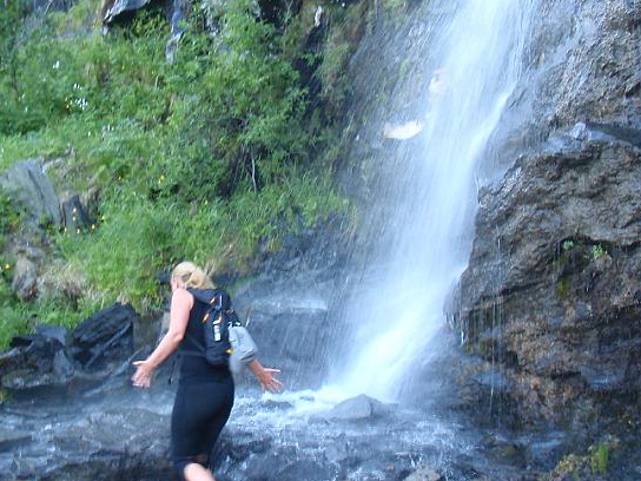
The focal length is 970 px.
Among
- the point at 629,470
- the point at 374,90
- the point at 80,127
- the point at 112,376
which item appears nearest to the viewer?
the point at 629,470

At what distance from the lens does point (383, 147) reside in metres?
11.5

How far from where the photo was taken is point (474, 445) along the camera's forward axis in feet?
25.2

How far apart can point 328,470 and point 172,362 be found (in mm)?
3325

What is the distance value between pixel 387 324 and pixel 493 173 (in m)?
1.83

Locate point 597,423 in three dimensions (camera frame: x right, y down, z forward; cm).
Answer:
(206, 136, 755)

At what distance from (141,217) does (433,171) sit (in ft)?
11.8

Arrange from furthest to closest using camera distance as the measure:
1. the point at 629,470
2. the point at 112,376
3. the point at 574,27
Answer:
the point at 112,376 > the point at 574,27 > the point at 629,470

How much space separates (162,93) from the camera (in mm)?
14359

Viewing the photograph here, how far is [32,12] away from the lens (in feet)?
58.9

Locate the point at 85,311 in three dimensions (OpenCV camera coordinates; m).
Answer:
(-2.71, 0.82, 11.08)

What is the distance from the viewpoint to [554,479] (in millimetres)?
7079

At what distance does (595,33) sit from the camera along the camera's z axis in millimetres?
8117

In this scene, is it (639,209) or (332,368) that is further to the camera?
(332,368)

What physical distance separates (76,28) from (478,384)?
42.1ft

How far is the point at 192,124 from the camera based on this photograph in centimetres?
1255

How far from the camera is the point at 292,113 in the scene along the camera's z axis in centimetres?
1263

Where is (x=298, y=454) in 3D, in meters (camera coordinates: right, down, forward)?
(-0.17, 1.64, 7.58)

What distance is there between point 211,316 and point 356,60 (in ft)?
23.7

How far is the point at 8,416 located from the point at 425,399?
406 cm

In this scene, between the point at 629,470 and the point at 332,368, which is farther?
the point at 332,368

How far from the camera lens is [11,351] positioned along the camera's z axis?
403 inches
